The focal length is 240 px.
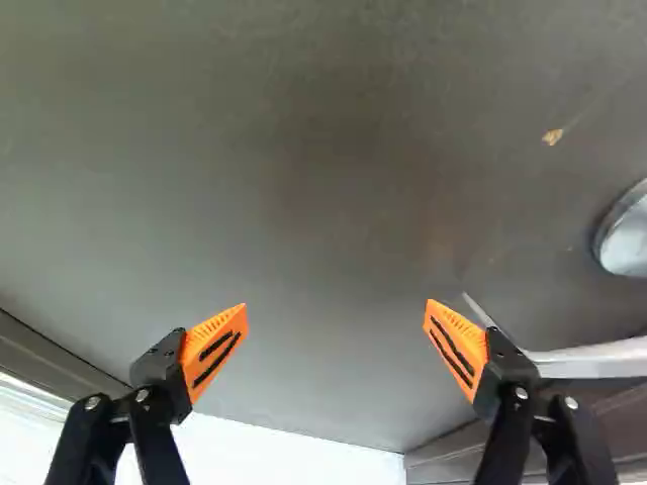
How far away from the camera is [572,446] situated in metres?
0.083

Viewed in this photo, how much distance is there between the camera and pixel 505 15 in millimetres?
82

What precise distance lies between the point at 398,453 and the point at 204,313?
84.5cm

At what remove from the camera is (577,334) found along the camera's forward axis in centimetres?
20.0

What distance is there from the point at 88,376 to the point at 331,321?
2.531 ft

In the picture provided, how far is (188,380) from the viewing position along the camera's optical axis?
0.119m

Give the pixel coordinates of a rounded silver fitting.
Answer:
(627, 235)

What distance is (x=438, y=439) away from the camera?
1.741 feet

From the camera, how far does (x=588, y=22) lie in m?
0.079

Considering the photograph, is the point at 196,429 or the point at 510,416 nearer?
the point at 510,416

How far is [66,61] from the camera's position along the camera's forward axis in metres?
0.113

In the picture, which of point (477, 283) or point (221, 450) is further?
point (221, 450)

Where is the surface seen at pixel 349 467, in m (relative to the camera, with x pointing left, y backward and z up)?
(-0.055, -0.766, -0.689)

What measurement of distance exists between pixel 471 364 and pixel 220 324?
0.474 feet

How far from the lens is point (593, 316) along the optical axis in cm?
18.1

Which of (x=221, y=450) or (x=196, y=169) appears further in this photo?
(x=221, y=450)

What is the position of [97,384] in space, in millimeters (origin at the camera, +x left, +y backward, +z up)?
(637, -636, -356)

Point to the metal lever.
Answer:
(596, 358)
